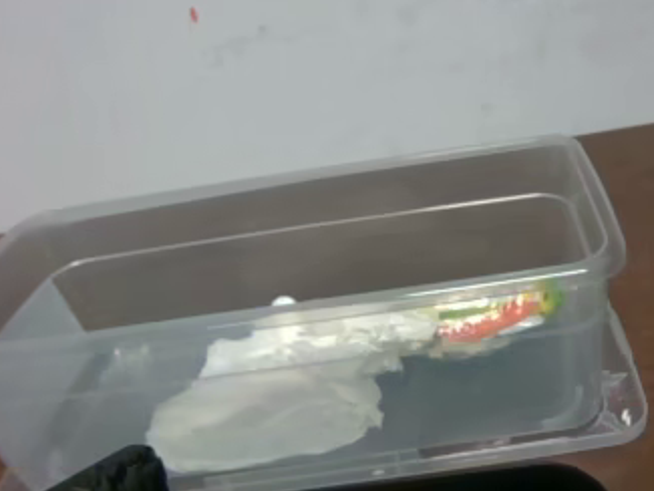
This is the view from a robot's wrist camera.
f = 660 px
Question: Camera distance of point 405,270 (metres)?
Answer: Roughly 0.41 metres from the viewpoint.

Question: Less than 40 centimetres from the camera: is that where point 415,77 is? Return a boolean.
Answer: false

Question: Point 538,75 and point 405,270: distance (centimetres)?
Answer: Approximately 27 centimetres.

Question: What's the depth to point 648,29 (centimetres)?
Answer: Around 53 centimetres.

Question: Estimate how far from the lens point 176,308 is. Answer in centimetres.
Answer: Roughly 44 centimetres from the viewpoint.

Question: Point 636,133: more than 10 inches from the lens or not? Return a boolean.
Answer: true

